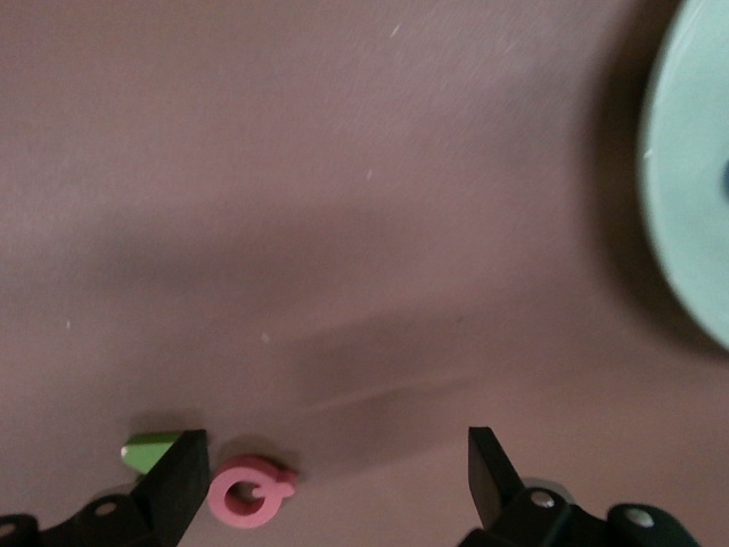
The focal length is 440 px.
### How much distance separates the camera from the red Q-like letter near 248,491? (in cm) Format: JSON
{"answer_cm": 20.3}

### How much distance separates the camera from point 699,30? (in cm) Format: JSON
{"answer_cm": 16.1}

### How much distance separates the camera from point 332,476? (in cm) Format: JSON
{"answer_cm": 20.6}

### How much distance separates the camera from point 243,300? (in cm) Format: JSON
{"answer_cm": 18.2}

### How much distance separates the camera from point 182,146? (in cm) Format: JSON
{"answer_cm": 16.6}

